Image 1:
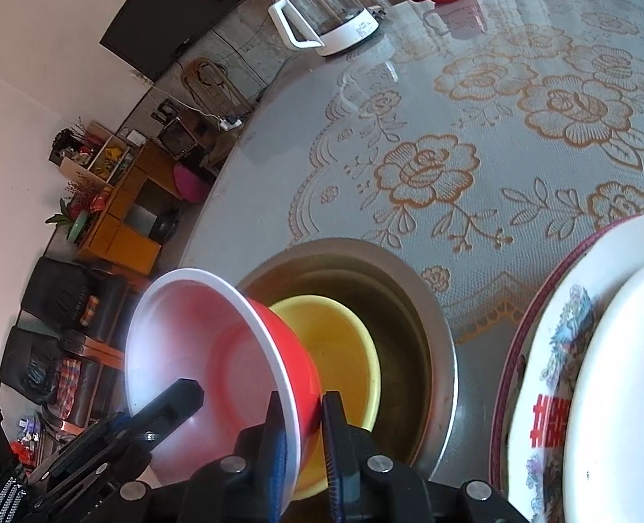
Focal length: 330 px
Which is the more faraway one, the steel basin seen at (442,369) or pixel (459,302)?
Pixel (459,302)

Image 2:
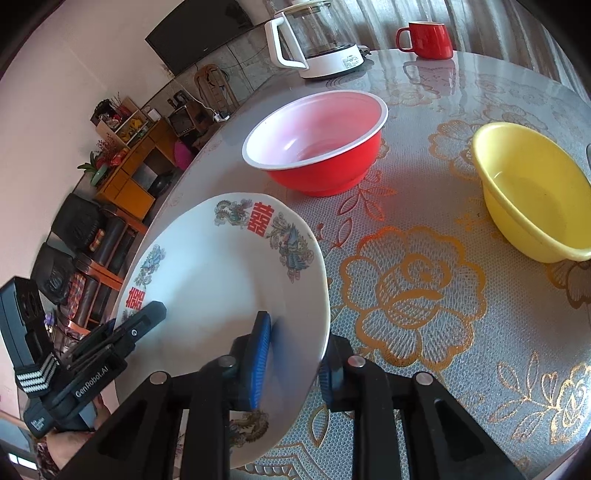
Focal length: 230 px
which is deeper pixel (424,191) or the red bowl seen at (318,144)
The red bowl seen at (318,144)

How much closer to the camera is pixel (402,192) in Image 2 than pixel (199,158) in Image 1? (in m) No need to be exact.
2.20 m

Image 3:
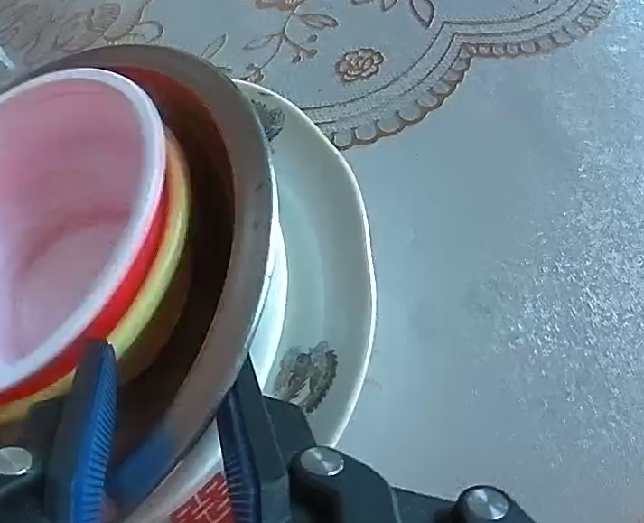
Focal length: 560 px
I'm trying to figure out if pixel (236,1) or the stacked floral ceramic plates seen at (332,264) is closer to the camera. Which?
The stacked floral ceramic plates seen at (332,264)

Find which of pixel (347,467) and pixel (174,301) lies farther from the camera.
Pixel (174,301)

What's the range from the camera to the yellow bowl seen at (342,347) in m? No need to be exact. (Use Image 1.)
0.15 m

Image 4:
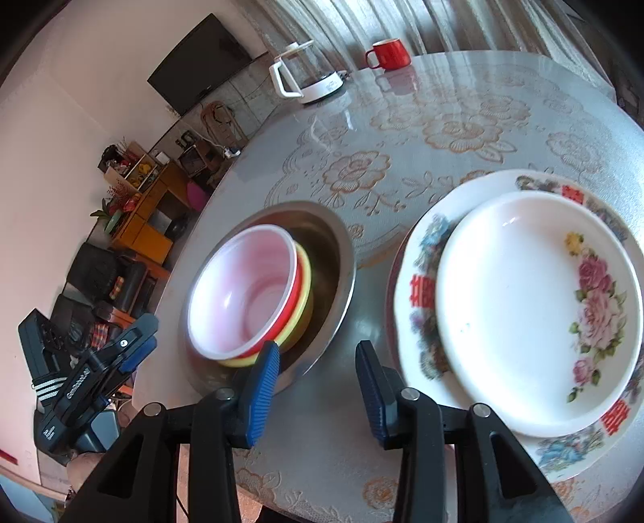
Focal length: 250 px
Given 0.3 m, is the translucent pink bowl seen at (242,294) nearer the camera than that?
Yes

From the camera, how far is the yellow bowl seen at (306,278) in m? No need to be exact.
0.17 m

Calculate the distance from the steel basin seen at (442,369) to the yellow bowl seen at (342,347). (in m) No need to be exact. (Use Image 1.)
0.06 m

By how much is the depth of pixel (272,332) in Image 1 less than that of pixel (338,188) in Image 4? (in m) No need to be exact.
0.17 m

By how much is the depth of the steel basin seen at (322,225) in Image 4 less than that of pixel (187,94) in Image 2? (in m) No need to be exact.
1.48 m

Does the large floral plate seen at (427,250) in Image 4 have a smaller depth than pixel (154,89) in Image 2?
Yes

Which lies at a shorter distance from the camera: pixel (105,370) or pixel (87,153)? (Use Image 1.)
Pixel (105,370)

